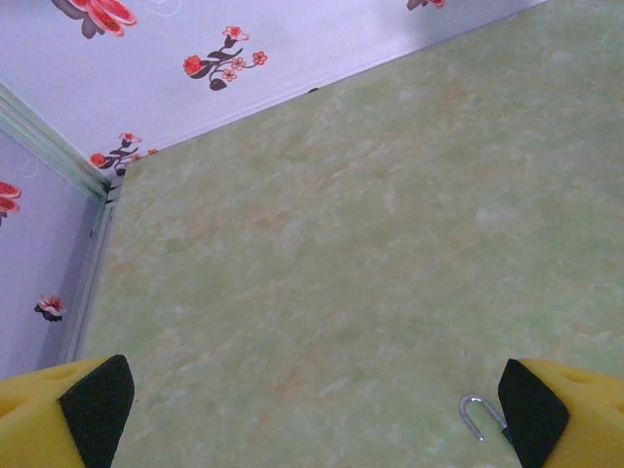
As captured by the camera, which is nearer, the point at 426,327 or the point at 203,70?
the point at 426,327

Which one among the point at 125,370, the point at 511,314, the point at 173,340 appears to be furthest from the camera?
the point at 173,340

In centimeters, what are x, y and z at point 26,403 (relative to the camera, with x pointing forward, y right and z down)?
(6.8, -5.1, 3.0)

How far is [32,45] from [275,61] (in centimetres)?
31.3

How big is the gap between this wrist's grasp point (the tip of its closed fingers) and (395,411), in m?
0.248

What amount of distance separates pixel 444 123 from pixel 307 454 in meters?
0.385

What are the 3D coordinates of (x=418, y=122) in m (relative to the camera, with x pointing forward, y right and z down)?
(0.476, 0.133, -0.139)

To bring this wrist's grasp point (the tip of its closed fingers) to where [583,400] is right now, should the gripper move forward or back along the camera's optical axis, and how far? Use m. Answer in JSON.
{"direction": "back", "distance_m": 0.027}

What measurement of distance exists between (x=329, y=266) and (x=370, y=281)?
4.8 centimetres

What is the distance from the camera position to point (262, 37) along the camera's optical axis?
0.519 meters

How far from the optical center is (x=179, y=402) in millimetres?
373

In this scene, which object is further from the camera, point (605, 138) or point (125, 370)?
point (605, 138)

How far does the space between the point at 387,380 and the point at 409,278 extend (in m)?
0.097

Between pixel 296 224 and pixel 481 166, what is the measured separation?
0.212 metres

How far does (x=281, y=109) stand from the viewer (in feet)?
1.928

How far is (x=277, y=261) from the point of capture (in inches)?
16.90

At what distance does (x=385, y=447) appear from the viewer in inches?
11.61

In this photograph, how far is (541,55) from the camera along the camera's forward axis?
1.544 feet

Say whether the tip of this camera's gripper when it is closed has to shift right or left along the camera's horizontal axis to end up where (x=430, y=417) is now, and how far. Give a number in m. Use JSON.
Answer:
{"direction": "right", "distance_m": 0.091}

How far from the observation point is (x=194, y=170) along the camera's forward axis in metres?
0.575

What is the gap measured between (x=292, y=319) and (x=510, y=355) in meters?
0.194

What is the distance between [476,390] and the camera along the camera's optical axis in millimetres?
296

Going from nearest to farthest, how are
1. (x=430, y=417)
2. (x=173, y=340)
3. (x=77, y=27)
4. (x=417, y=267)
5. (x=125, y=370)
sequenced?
(x=125, y=370)
(x=430, y=417)
(x=417, y=267)
(x=173, y=340)
(x=77, y=27)

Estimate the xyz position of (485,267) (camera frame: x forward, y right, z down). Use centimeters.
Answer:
(34.7, 15.7, 3.1)

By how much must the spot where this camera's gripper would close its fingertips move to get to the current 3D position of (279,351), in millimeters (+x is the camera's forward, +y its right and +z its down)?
(274, -33, 84)

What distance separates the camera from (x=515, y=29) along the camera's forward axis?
513mm

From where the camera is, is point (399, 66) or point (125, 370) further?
point (399, 66)
